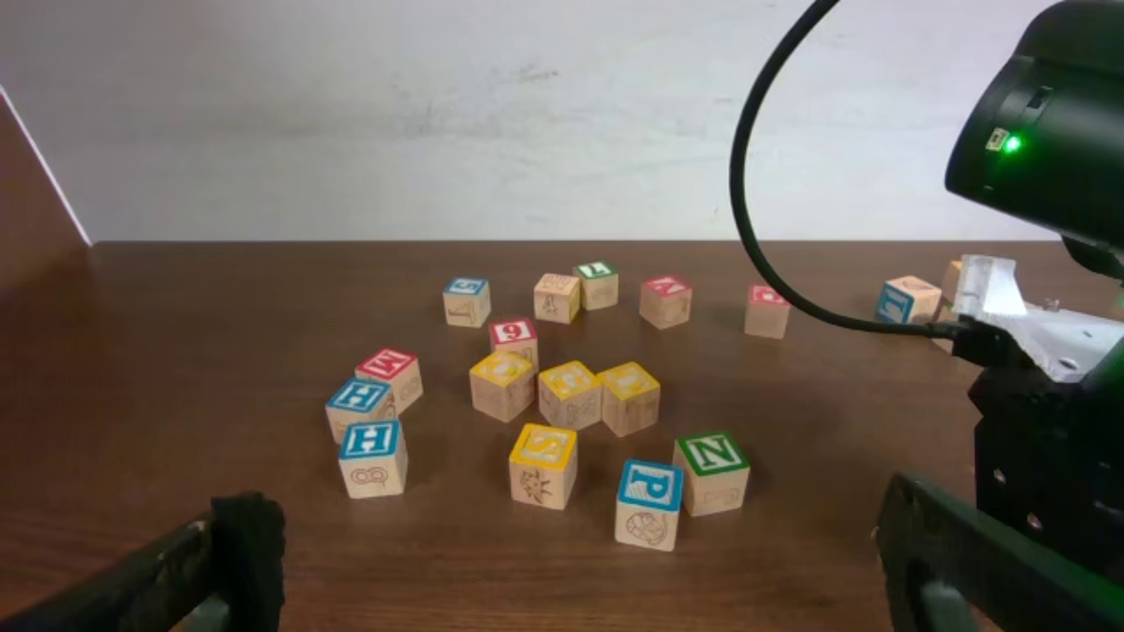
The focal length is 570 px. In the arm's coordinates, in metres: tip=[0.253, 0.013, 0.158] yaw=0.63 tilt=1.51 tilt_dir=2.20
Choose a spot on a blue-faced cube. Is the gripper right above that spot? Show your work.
Blue-faced cube: pixel (373, 448)
Going straight down, the gripper lands: below the picture
Offset right in the picture ≈ -0.103 m
Offset up in the picture ≈ 0.164 m
Picture right, in the arm's axes = (cos(yaw), sin(yaw)) = (cos(0.63), sin(0.63)) = (0.808, 0.589)
Picture up, in the arm's axes = (-sin(yaw), cos(yaw)) = (-0.589, 0.808)
Move = offset right × picture right + offset up × picture up = -0.103 × (0.808, 0.589) + 0.164 × (-0.589, 0.808) = (-0.180, 0.072) m
Target = tip + move = (0.253, 0.013) + (-0.180, 0.072) = (0.073, 0.085) m
Distance to move = √((-0.180)² + 0.072²) = 0.194 m
Lined up (within 0.02 m)? 0.194 ≥ 0.02, so no
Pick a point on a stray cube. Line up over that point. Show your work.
Stray cube: pixel (650, 497)
Going straight down, the gripper lands: below the picture
Offset right in the picture ≈ 0.041 m
Offset up in the picture ≈ 0.131 m
Picture right, in the arm's axes = (cos(yaw), sin(yaw)) = (cos(0.63), sin(0.63)) = (0.808, 0.589)
Picture up, in the arm's axes = (-sin(yaw), cos(yaw)) = (-0.589, 0.808)
Move = offset right × picture right + offset up × picture up = 0.041 × (0.808, 0.589) + 0.131 × (-0.589, 0.808) = (-0.044, 0.130) m
Target = tip + move = (0.253, 0.013) + (-0.044, 0.130) = (0.209, 0.143) m
Distance to move = √((-0.044)² + 0.130²) = 0.137 m
Lined up already (within 0.02 m)? 0.137 ≥ 0.02, so no
